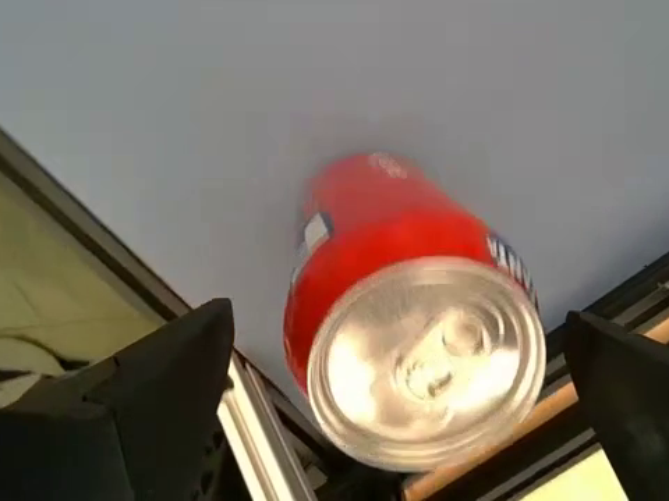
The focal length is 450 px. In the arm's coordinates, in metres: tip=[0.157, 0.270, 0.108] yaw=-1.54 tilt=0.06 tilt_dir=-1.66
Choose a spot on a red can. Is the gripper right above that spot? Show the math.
Red can: at (407, 327)
Spot straight below the gripper: (406, 329)
Error right in the picture ≈ -0.001 m
Error up in the picture ≈ 0.005 m
Picture right, in the arm's axes = (cos(yaw), sin(yaw)) = (cos(-1.54), sin(-1.54)) = (0.031, -1.000)
Picture up, in the arm's axes = (-sin(yaw), cos(yaw)) = (1.000, 0.031)
Move = error right × picture right + error up × picture up = -0.001 × (0.031, -1.000) + 0.005 × (1.000, 0.031) = (0.005, 0.001) m
Goal = tip + move = (0.157, 0.270) + (0.005, 0.001) = (0.162, 0.271) m
Length of the move = √(0.005² + 0.001²) = 0.005 m
Lined up (within 0.02 m)? 0.005 < 0.02, so yes
